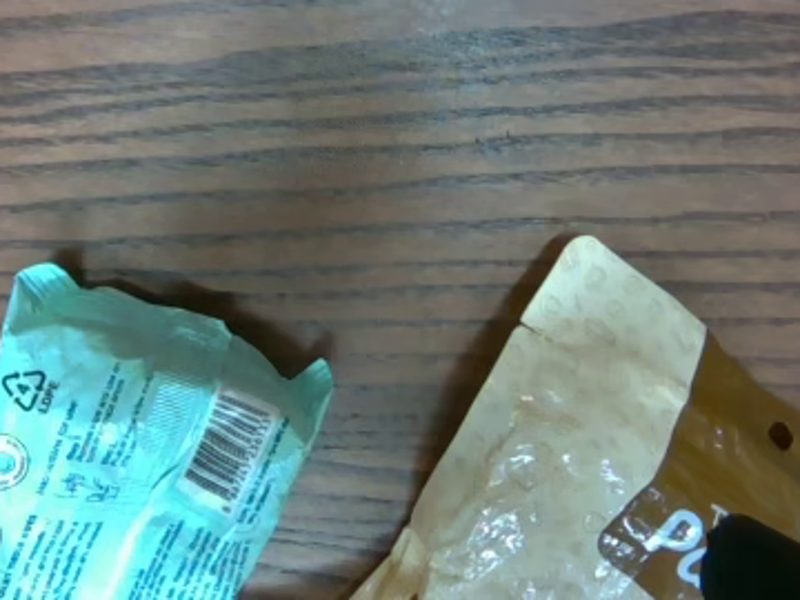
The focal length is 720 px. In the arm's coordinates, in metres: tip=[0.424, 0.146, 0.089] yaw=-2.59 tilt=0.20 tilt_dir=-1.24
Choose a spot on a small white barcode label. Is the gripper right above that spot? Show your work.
Small white barcode label: at (245, 421)
Going straight down, the gripper lands at: (345, 338)
Error right in the image ≈ -0.024 m
Error up in the image ≈ -0.014 m
Image right, in the arm's axes = (cos(yaw), sin(yaw)) = (cos(-2.59), sin(-2.59)) = (-0.852, -0.524)
Image up, in the arm's axes = (-sin(yaw), cos(yaw)) = (0.524, -0.852)
Move = error right · image right + error up · image up = -0.024 · (-0.852, -0.524) + (-0.014) · (0.524, -0.852) = (0.013, 0.025) m
Goal = tip + move = (0.424, 0.146) + (0.013, 0.025) = (0.437, 0.171) m
Distance to move = √(0.013² + 0.025²) = 0.028 m
Lined up (within 0.02 m)? 0.028 ≥ 0.02, so no
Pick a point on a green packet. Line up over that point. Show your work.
Green packet: at (147, 430)
Going straight down, the gripper lands at: (345, 338)
Error right in the image ≈ -0.046 m
Error up in the image ≈ -0.014 m
Image right, in the arm's axes = (cos(yaw), sin(yaw)) = (cos(-2.59), sin(-2.59)) = (-0.852, -0.524)
Image up, in the arm's axes = (-sin(yaw), cos(yaw)) = (0.524, -0.852)
Move = error right · image right + error up · image up = -0.046 · (-0.852, -0.524) + (-0.014) · (0.524, -0.852) = (0.032, 0.036) m
Goal = tip + move = (0.424, 0.146) + (0.032, 0.036) = (0.456, 0.182) m
Distance to move = √(0.032² + 0.036²) = 0.048 m
Lined up to begin with (within 0.02 m)? 0.048 ≥ 0.02, so no
